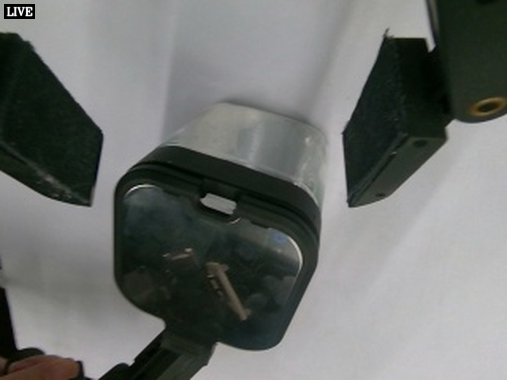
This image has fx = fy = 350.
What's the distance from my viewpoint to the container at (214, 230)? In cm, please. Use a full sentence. The container at (214, 230) is at a depth of 11.6cm.
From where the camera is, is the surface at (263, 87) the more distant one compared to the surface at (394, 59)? Yes
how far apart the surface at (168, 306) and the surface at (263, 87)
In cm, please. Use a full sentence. The distance of the surface at (168, 306) from the surface at (263, 87) is about 11.3cm.
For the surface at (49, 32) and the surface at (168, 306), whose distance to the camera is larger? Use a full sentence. Of the surface at (49, 32) and the surface at (168, 306), the more distant from the viewpoint is the surface at (49, 32).
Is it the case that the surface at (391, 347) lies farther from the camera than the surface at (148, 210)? Yes
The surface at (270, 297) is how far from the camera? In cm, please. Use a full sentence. The image puts the surface at (270, 297) at a depth of 12.6cm.
